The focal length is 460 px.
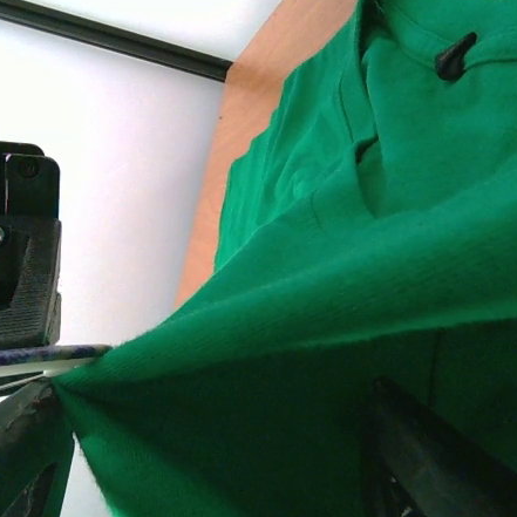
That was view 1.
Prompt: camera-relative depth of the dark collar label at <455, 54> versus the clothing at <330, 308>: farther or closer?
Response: farther

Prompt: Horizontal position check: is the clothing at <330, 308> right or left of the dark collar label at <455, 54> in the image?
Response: left

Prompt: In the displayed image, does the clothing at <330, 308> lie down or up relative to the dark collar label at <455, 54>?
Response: down

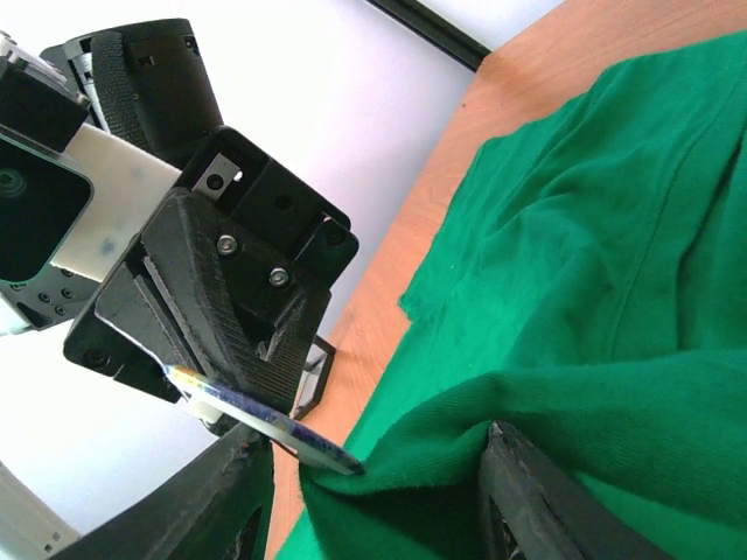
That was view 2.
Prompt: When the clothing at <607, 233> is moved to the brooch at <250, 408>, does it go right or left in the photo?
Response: left

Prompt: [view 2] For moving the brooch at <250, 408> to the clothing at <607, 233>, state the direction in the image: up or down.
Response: up

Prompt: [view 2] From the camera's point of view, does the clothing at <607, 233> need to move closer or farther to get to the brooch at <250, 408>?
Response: closer

